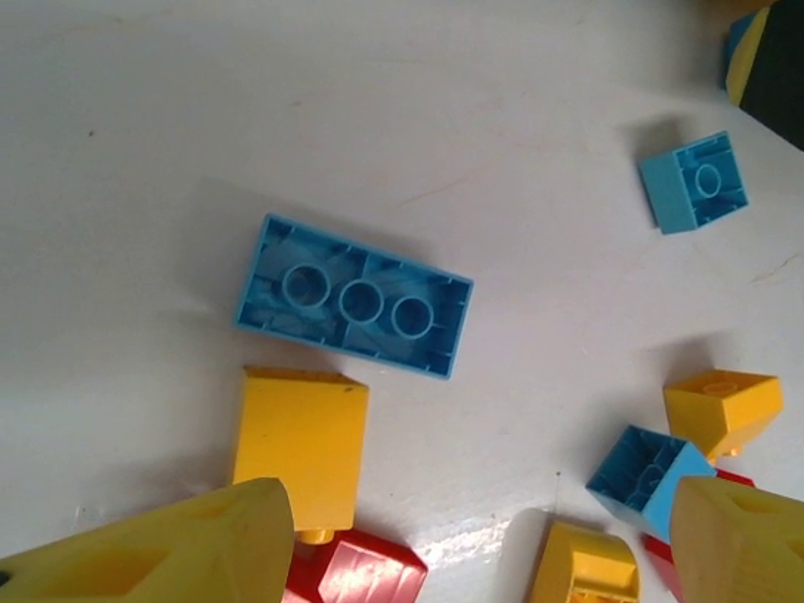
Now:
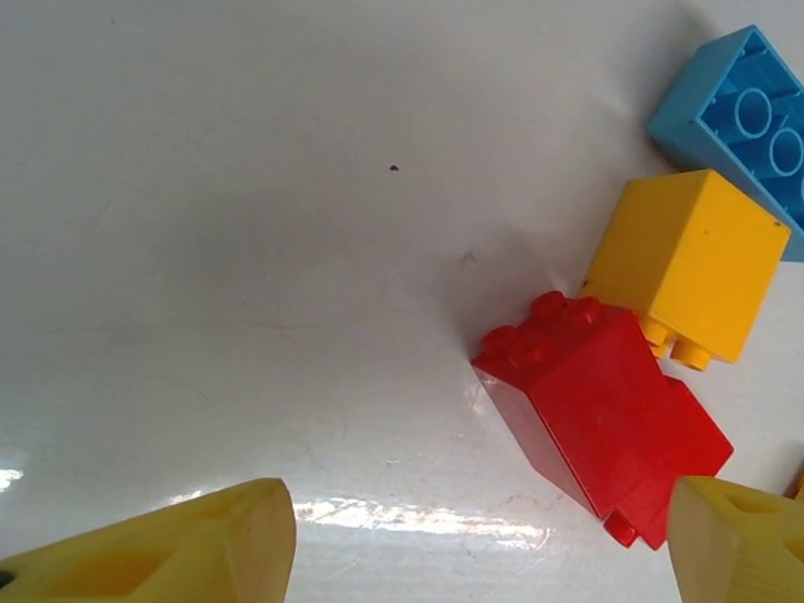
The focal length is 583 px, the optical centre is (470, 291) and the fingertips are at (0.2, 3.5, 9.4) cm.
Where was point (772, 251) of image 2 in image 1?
[352, 416]
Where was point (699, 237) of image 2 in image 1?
[259, 442]
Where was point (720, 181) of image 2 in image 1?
[262, 384]
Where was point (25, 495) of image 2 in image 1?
out of view
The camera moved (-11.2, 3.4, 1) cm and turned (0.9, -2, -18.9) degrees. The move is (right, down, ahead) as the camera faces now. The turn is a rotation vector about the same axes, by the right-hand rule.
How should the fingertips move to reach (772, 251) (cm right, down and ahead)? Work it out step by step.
Match in image 1: (352, 416)
Lens distortion: small
Corrected for the turn = (352, 416) rotated by (-0.9, 2, 18.9) degrees = (337, 383)
Parallax in x = 337 - 772 = -435 px
Pixels from centre = 337 - 470 = -133 px
Depth = (focal length · move right - pixels from centre · move ahead) / parallax = (583 · (-11.2) - (-133) · 1) / (-435) = (-6529.6 - (-133)) / (-435) = -6396.6 / (-435) = 14.7 cm
Right of the camera = (x - centre x) · depth / focal length = (772 - 470) · 14.7 / 583 = 7.6 cm
Down from the camera = (y - centre y) · depth / focal length = (251 - 291) · 14.7 / 583 = -1.0 cm
From the fingertips = (right, down, depth) - fingertips = (7.6, -1.0, 14.7) - (0.2, 3.5, 9.4) = (7.4, -4.5, 5.3) cm
Between the fingers? no
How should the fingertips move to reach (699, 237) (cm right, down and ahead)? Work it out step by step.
Match in image 1: (259, 442)
Lens distortion: small
Corrected for the turn = (259, 442) rotated by (-0.9, 2, 18.9) degrees = (242, 377)
Parallax in x = 242 - 699 = -457 px
Pixels from centre = 242 - 470 = -228 px
Depth = (focal length · move right - pixels from centre · move ahead) / parallax = (583 · (-11.2) - (-228) · 1) / (-457) = (-6529.6 - (-228)) / (-457) = -6301.6 / (-457) = 13.8 cm
Right of the camera = (x - centre x) · depth / focal length = (699 - 470) · 13.8 / 583 = 5.4 cm
Down from the camera = (y - centre y) · depth / focal length = (237 - 291) · 13.8 / 583 = -1.3 cm
From the fingertips = (right, down, depth) - fingertips = (5.4, -1.3, 13.8) - (0.2, 3.5, 9.4) = (5.2, -4.8, 4.4) cm
Between the fingers? no
